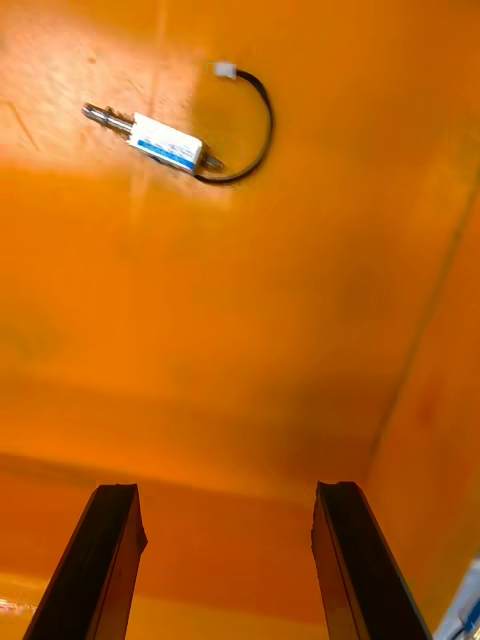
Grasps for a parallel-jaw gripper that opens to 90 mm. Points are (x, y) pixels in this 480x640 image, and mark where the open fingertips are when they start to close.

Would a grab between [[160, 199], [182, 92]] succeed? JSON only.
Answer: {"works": true}

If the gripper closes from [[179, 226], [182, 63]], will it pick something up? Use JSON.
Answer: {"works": true}

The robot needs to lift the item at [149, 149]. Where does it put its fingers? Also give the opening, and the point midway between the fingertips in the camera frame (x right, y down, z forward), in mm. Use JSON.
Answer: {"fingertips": [[156, 185], [185, 104]], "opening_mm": 36, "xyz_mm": [-27, -73, 173]}

